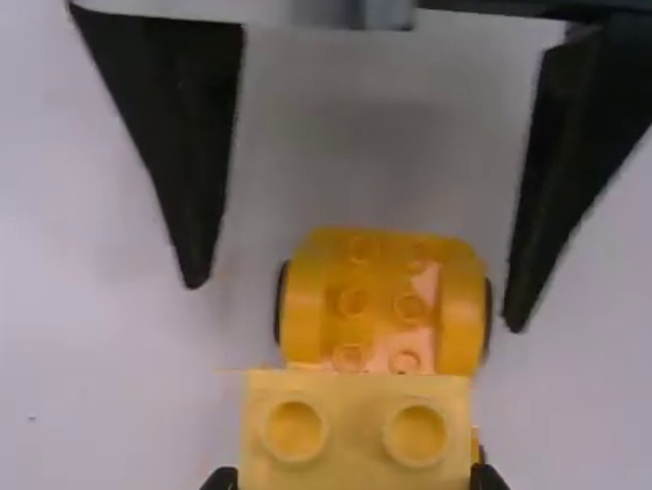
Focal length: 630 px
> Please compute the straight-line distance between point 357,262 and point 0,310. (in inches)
Approx. 4.7 inches
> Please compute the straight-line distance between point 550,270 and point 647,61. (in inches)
Approx. 1.9 inches
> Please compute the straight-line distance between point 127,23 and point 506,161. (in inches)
Approx. 5.2 inches
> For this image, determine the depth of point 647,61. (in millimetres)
Approx. 116 millimetres
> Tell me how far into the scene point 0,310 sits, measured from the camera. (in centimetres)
Approx. 20.5 centimetres
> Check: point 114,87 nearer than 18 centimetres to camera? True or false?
True
